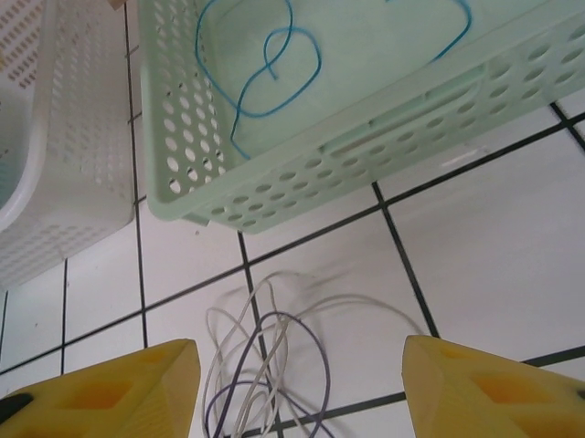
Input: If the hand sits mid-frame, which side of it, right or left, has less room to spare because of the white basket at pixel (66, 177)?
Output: Left.
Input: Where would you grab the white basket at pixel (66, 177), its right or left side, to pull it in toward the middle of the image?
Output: Right.
